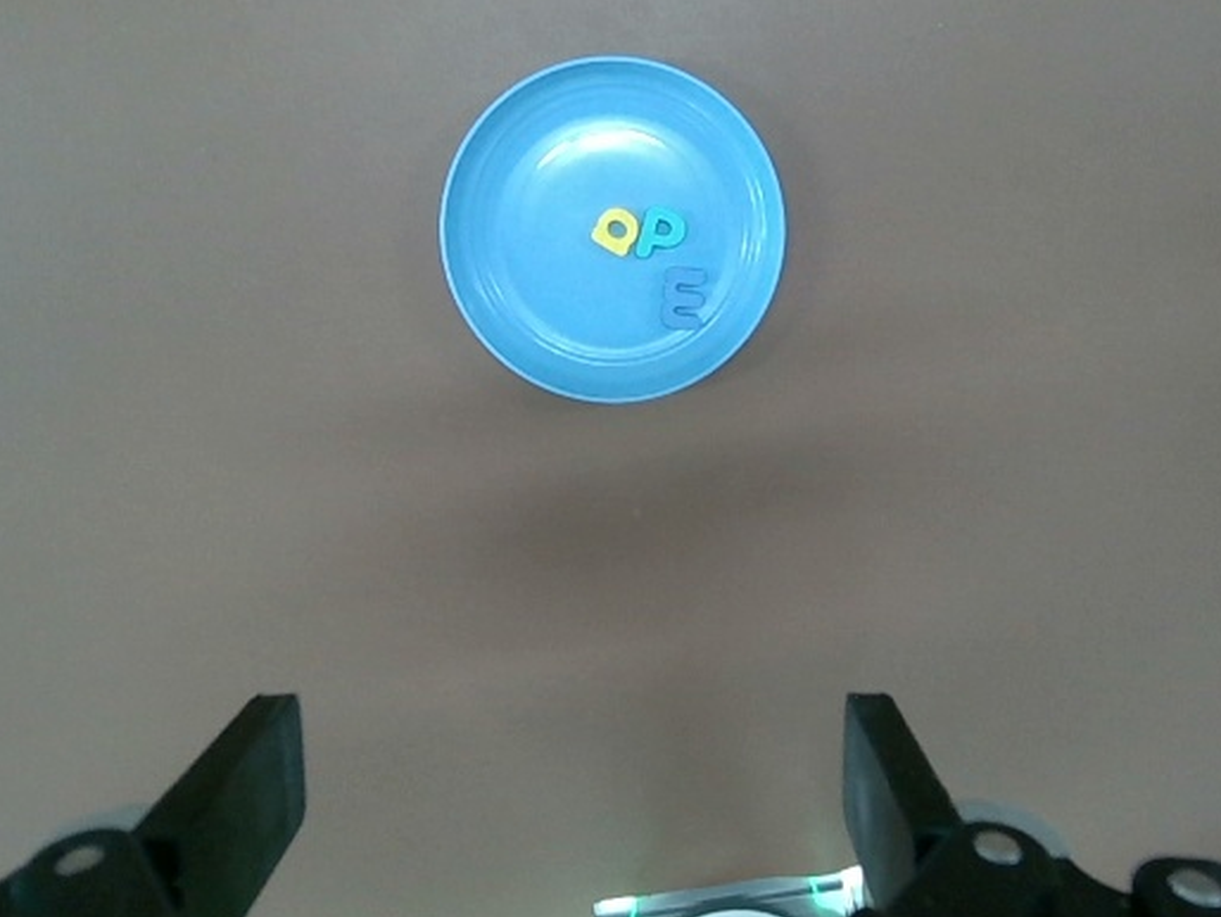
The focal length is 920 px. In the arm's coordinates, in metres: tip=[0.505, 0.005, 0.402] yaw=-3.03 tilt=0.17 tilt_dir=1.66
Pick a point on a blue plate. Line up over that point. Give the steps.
Blue plate: pixel (545, 298)
Going straight down, the gripper lands at: (619, 299)
Offset right in the image ≈ -0.045 m
Offset up in the image ≈ 0.002 m
Image right, in the arm's axes = (cos(yaw), sin(yaw)) = (cos(-3.03), sin(-3.03)) = (-0.994, -0.111)
Image up, in the arm's axes = (-sin(yaw), cos(yaw)) = (0.111, -0.994)
Move = offset right * image right + offset up * image up = -0.045 * (-0.994, -0.111) + 0.002 * (0.111, -0.994) = (0.045, 0.003) m
Goal = tip + move = (0.505, 0.005) + (0.045, 0.003) = (0.550, 0.008) m
Distance to move = sqrt(0.045^2 + 0.003^2) = 0.045 m
Lined up to begin with (within 0.02 m)? 0.045 >= 0.02, so no
